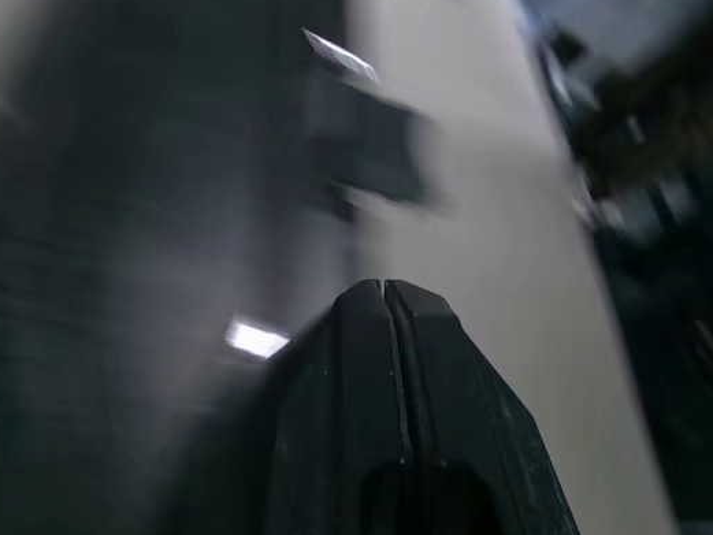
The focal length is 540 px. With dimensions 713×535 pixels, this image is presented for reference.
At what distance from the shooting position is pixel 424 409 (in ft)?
0.206

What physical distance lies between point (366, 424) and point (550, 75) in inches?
10.53

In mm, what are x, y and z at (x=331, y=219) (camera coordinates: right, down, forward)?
(-6, -12, 139)

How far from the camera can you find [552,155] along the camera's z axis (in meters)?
0.240

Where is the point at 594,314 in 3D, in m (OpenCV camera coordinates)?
(0.088, 0.017, 0.204)

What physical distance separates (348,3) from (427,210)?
0.305ft

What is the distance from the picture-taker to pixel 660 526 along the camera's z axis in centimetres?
17.1

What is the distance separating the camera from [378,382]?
0.065 m

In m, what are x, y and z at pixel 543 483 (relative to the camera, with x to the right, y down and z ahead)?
(0.020, 0.024, 0.060)

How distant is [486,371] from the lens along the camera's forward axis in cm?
6.9

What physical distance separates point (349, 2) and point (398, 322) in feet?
0.563

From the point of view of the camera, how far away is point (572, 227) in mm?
222

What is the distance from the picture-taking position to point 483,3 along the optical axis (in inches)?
10.87

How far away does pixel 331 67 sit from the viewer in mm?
177

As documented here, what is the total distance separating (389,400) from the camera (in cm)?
6.4
